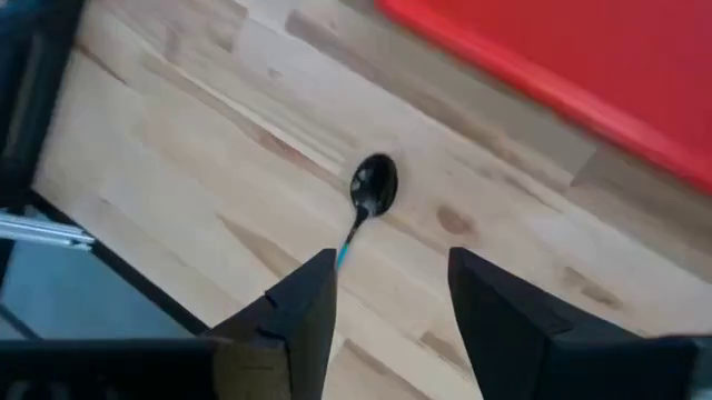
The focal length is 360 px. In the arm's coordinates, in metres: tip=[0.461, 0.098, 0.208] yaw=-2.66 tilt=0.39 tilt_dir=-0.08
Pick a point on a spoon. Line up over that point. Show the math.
Spoon: pixel (374, 181)
Going straight down, the gripper lands at: (457, 187)
Offset right in the image ≈ -0.067 m
Offset up in the image ≈ 0.005 m
Image right, in the arm's axes = (cos(yaw), sin(yaw)) = (cos(-2.66), sin(-2.66)) = (-0.886, -0.463)
Image up, in the arm's axes = (-sin(yaw), cos(yaw)) = (0.463, -0.886)
Move = offset right · image right + offset up · image up = -0.067 · (-0.886, -0.463) + 0.005 · (0.463, -0.886) = (0.062, 0.027) m
Goal = tip + move = (0.461, 0.098) + (0.062, 0.027) = (0.523, 0.125) m
Length of the move = √(0.062² + 0.027²) = 0.068 m
Lined up before the move (within 0.02 m)? 0.068 ≥ 0.02, so no
